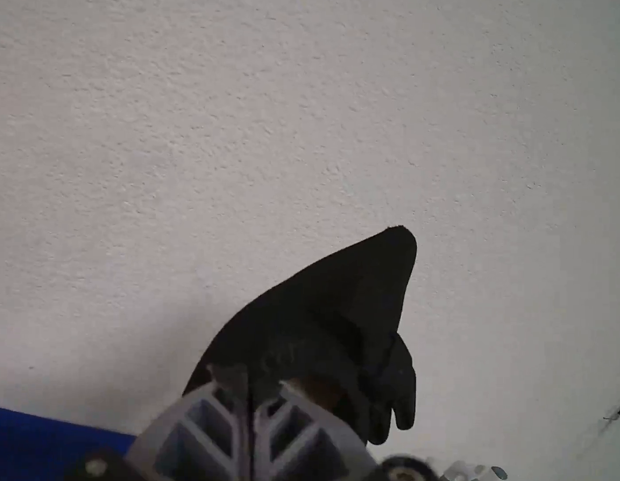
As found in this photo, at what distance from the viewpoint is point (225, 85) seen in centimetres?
26.2

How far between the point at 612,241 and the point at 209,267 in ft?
1.493

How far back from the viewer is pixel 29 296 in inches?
10.85

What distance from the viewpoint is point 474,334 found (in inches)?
18.69

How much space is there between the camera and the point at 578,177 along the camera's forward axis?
41.4cm

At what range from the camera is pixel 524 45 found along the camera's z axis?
1.062 ft

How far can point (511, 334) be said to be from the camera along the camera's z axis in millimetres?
502

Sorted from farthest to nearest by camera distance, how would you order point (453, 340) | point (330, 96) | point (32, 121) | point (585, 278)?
point (585, 278)
point (453, 340)
point (330, 96)
point (32, 121)

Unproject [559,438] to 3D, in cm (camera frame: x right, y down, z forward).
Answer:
(45.1, 34.5, 73.4)

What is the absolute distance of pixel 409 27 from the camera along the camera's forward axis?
0.286 meters

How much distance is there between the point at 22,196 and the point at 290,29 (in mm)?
196

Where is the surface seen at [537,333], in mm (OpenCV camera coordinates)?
(278, 109, 523)

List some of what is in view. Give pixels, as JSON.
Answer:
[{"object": "shoe", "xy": [339, 310]}]

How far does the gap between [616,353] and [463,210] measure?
47.9cm

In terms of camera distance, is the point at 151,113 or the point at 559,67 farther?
the point at 559,67

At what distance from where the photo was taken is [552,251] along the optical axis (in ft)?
1.491

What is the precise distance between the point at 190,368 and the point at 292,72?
0.822 ft

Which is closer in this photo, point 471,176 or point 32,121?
point 32,121
